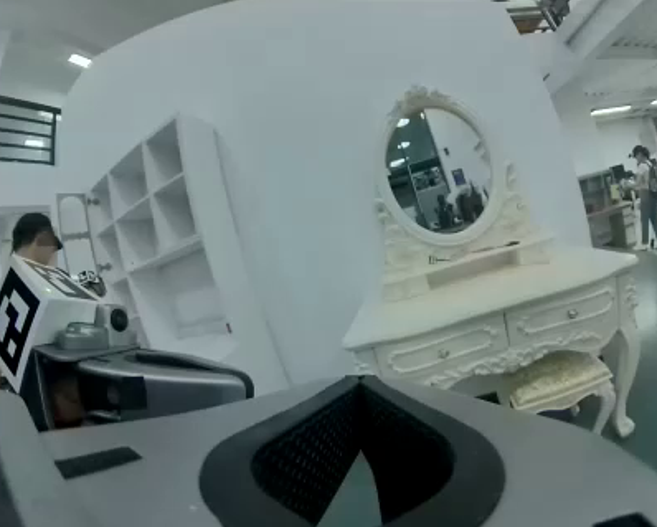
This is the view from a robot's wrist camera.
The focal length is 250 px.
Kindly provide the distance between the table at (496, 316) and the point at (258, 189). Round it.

115 centimetres.

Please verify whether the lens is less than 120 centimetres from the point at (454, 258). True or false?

True.

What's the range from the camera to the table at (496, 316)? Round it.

60 centimetres.

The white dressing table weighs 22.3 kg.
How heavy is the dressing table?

22.3 kg

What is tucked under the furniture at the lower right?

A cushioned stool

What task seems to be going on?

A gripper is facing white furniture, but no clear task is visible yet.

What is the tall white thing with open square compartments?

A shelf unit

